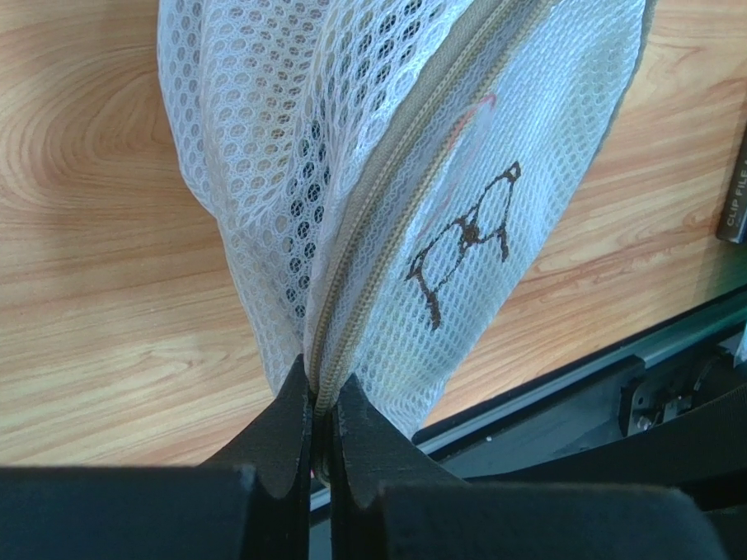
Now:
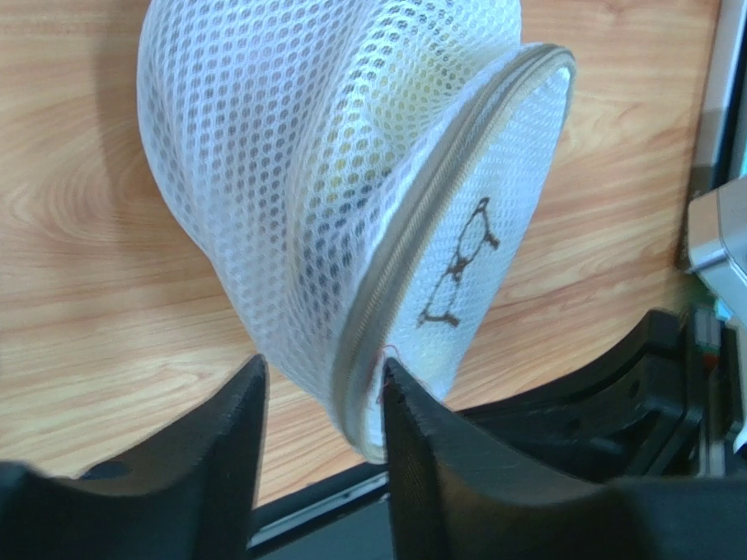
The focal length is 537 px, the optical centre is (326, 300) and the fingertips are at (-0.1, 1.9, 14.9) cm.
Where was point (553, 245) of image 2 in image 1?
[591, 211]
